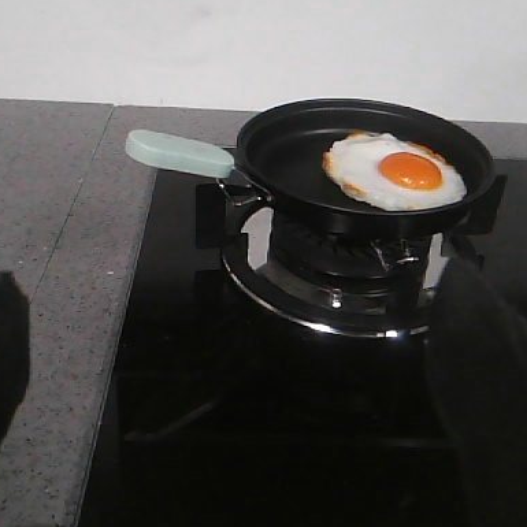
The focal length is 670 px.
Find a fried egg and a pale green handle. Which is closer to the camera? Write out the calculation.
Fried egg: at (392, 174), depth ≈ 43.1 cm
Pale green handle: at (155, 149), depth ≈ 36.2 cm
Compare the depths: 36.2 < 43.1
Closer: pale green handle
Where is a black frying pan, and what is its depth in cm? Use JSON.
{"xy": [282, 143], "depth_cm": 48.9}
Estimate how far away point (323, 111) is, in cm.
51.0
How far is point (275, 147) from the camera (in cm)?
48.2
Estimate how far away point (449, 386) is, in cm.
10.4
